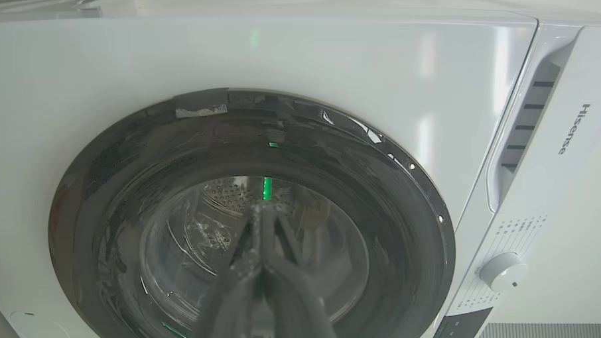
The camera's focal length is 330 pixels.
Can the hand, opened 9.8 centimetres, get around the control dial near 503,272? yep
